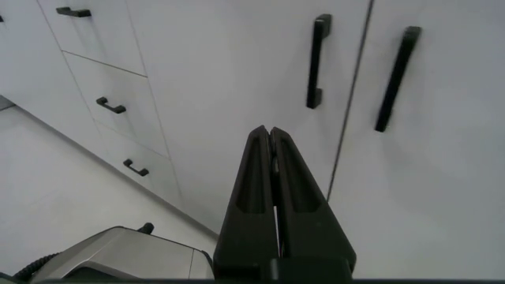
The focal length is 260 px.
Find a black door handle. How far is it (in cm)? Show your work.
Position in the image: (413, 31)
Endpoints: (376, 130), (414, 26)
Size in the image = sqrt((414 - 376)^2 + (130 - 26)^2) = 111 px
Actual size: about 10.4 cm
Distance = focal length * actual size / size in the image = 260 * 10.4 / 111 = 24.4 cm
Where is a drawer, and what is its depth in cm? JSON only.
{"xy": [106, 82], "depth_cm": 63.3}
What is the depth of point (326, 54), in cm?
28.5
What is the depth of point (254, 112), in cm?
39.4
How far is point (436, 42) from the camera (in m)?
0.227
